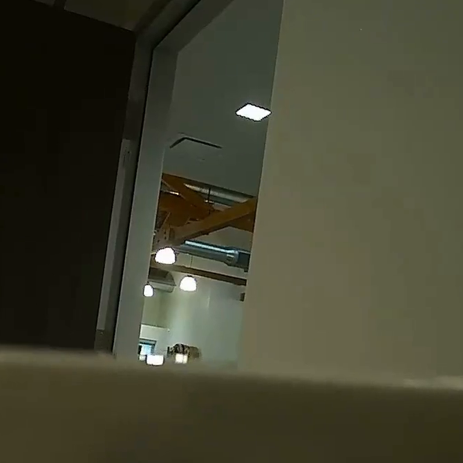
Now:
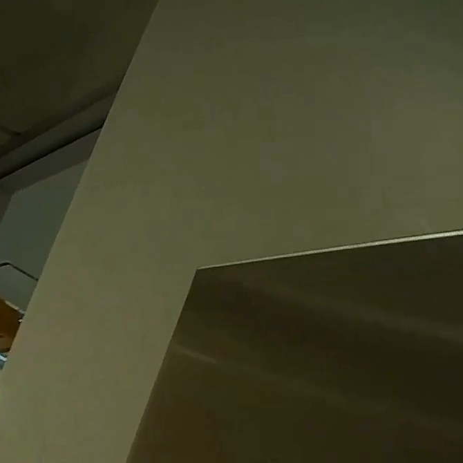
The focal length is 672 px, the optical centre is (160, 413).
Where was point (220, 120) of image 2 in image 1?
out of view
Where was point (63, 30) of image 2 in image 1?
out of view
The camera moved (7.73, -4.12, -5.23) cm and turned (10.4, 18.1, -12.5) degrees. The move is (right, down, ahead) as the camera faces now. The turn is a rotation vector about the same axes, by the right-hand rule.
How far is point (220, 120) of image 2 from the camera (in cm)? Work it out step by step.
Same point in image 1: out of view, so can't triangulate
Estimated depth ≈ 47.7 cm
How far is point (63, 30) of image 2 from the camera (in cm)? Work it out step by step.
Same point in image 1: out of view, so can't triangulate
Estimated depth ≈ 162.9 cm
